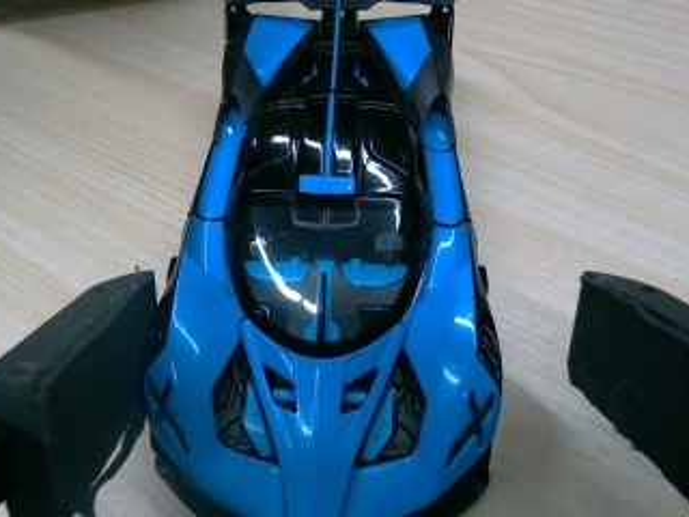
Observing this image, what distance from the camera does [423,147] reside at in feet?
0.378

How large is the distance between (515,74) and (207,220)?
0.426 ft

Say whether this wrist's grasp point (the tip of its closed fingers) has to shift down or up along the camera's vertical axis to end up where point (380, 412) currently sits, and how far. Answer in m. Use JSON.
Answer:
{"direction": "down", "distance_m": 0.021}

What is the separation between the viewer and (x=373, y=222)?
97 mm

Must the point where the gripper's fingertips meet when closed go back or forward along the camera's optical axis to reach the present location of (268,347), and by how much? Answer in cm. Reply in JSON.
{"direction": "back", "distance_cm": 2.4}

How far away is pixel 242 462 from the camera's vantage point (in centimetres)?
8.1

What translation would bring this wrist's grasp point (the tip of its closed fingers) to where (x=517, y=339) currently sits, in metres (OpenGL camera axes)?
(0.038, -0.013, -0.004)

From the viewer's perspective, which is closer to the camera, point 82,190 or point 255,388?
point 255,388

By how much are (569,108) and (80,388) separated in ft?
0.547

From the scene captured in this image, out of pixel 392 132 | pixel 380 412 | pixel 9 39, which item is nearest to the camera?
pixel 380 412

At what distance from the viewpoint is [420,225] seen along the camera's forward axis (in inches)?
3.95

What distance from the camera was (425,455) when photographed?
0.082 metres

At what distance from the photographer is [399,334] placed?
0.296ft

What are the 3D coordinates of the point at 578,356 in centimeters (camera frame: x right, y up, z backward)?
(4.3, -1.8, -8.8)

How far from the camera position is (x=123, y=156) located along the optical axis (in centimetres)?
14.7

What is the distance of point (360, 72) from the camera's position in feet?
0.416

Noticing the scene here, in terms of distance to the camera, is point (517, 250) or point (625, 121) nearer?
point (517, 250)

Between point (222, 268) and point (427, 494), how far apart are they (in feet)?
0.189

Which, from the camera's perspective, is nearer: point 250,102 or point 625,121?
point 250,102

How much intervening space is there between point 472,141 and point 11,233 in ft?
0.466

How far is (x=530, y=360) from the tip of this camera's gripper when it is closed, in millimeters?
44

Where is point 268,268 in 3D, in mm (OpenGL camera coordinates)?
(-16, -2, -95)

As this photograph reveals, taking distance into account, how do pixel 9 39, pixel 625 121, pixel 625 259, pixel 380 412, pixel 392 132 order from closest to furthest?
1. pixel 380 412
2. pixel 392 132
3. pixel 625 259
4. pixel 625 121
5. pixel 9 39

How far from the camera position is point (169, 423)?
0.080 meters

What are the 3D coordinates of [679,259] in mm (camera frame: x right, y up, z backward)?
(91, 0, -130)

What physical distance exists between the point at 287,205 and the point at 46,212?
0.276ft

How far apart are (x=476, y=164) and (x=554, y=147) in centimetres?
2.7
